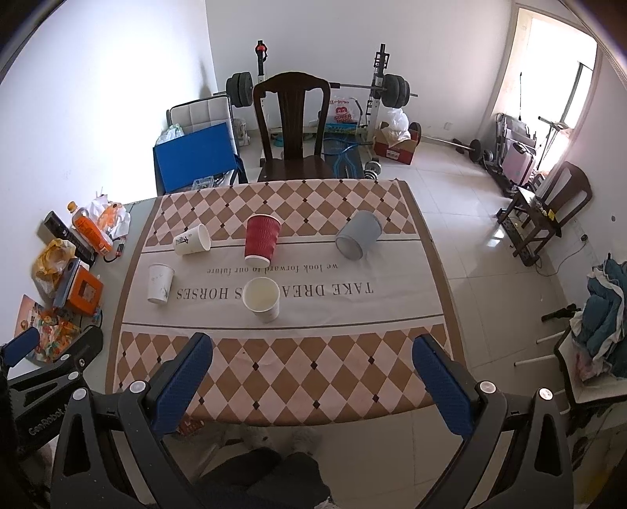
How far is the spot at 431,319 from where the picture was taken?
~0.519 m

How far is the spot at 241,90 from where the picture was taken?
~1.455 m

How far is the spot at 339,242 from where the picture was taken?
~0.584 m

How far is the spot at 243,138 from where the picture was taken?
~2.159 m

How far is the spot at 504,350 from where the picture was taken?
~1.102 m

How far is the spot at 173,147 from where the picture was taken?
~1.054 m

